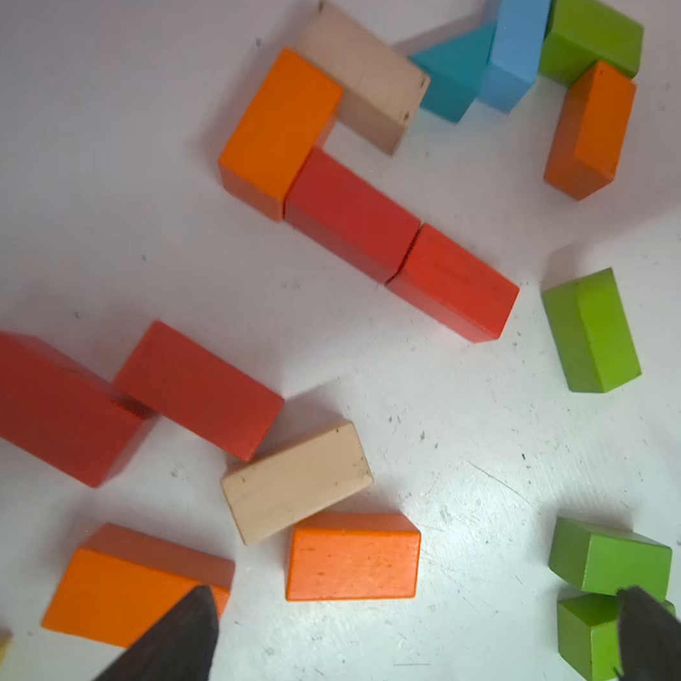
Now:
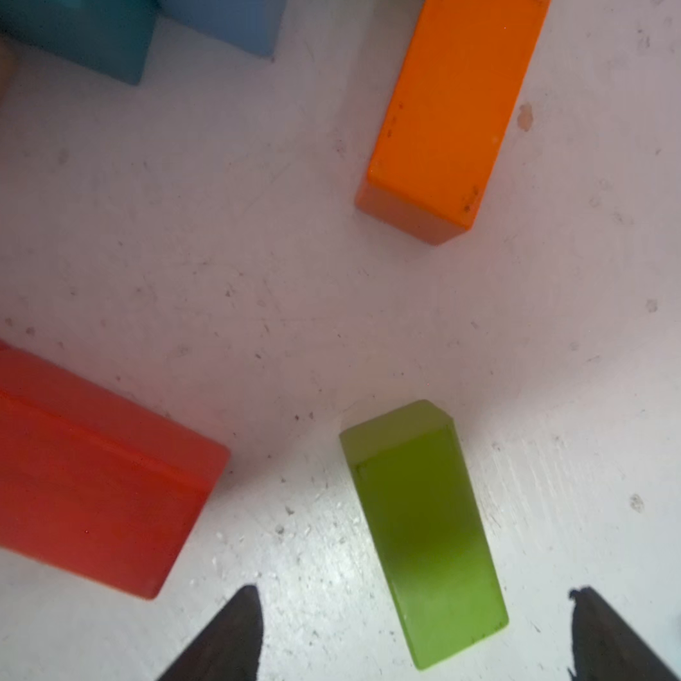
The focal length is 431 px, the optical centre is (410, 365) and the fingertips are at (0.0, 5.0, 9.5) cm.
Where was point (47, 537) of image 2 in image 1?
[460, 304]
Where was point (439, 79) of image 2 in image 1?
[598, 118]
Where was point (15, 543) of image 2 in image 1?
[453, 302]
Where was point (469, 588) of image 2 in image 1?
[623, 351]
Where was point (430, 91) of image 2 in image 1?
[594, 123]
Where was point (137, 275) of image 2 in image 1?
[455, 208]
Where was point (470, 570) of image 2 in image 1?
[623, 341]
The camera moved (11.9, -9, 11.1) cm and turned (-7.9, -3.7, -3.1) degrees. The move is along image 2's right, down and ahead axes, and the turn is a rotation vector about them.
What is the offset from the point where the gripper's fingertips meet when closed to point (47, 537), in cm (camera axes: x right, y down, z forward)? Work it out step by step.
Same point in image 1: (460, 304)
Lens distortion: small
With the camera's turn undone = (460, 304) rotated by (7.9, 3.7, 3.1) degrees = (495, 245)
Parallax in x = 495 - 47 = 448 px
Pixels from centre = 495 - 410 = 85 px
Depth = (focal length · move right - pixels from centre · move ahead) / parallax = (431 · 11.9 - 85 · 11.1) / 448 = (5128.9 - 943.5) / 448 = 4185.4 / 448 = 9.3 cm
Right of the camera ≈ -7.9 cm
Down from the camera ≈ 3.5 cm
Offset = (right, down, depth) - fingertips = (-7.9, 3.5, 9.3) - (0.0, 5.0, 9.5) = (-7.9, -1.5, -0.2) cm
Would closing now pinch that exact spot? no
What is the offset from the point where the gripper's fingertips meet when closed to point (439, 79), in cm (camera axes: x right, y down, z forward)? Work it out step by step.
Same point in image 1: (598, 118)
Lens distortion: small
With the camera's turn undone = (598, 118) rotated by (7.9, 3.7, 3.1) degrees = (669, 34)
Parallax in x = 669 - 439 = 230 px
Pixels from centre = 669 - 410 = 259 px
Depth = (focal length · move right - pixels from centre · move ahead) / parallax = (431 · 11.9 - 259 · 11.1) / 230 = (5128.9 - 2874.9) / 230 = 2254 / 230 = 9.8 cm
Right of the camera ≈ 0.7 cm
Down from the camera ≈ -6.1 cm
Offset = (right, down, depth) - fingertips = (0.7, -6.1, 9.8) - (0.0, 5.0, 9.5) = (0.7, -11.1, 0.3) cm
Would closing now pinch that exact spot? no
